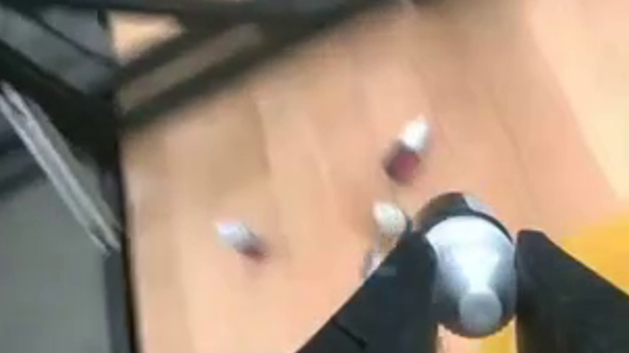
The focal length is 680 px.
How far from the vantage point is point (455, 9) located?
0.545 m

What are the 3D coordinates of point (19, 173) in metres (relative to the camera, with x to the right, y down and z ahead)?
(-0.276, -0.004, 0.682)

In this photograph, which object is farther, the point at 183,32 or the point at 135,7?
the point at 183,32

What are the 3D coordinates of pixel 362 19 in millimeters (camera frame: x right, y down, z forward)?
(44, -138, 585)

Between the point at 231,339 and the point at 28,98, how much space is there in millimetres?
259

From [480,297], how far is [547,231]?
0.367 meters

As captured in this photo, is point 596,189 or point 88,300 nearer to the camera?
point 596,189

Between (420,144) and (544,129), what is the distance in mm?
92

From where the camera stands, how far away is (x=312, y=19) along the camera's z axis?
1.902ft

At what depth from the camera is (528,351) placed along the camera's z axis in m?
0.090

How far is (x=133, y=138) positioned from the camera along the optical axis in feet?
2.133

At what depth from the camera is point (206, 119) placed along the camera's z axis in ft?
2.024

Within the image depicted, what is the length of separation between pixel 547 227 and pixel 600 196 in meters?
0.042

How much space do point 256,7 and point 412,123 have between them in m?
0.162

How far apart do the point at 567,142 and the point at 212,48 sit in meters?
0.341

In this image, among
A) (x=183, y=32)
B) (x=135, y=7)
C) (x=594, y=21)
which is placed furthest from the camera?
(x=183, y=32)

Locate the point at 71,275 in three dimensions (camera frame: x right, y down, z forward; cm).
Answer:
(-20.9, 8.6, 62.3)

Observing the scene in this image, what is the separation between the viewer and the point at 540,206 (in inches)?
17.51

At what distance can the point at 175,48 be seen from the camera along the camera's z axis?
2.156 ft

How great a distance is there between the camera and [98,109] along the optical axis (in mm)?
637

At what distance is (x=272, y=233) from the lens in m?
0.537

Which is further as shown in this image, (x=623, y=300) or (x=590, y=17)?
(x=590, y=17)

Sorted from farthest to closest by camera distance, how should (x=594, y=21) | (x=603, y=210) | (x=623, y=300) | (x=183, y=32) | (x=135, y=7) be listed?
(x=183, y=32), (x=135, y=7), (x=594, y=21), (x=603, y=210), (x=623, y=300)
